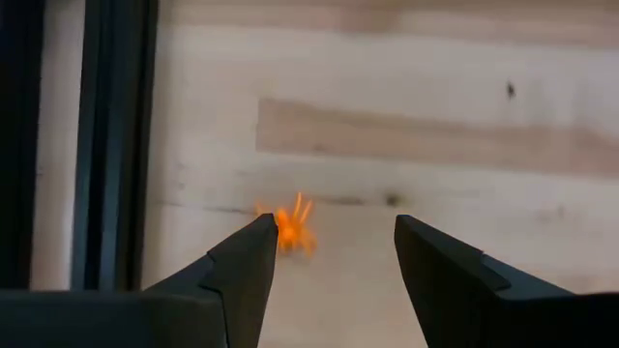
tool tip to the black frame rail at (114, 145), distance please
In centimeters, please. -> roughly 9.7 centimeters
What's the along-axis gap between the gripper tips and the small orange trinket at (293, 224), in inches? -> About 1.1 inches along the axis.
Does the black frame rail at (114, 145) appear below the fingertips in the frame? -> No.
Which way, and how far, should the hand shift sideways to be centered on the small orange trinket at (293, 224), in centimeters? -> My estimate is 1.8 centimeters left.
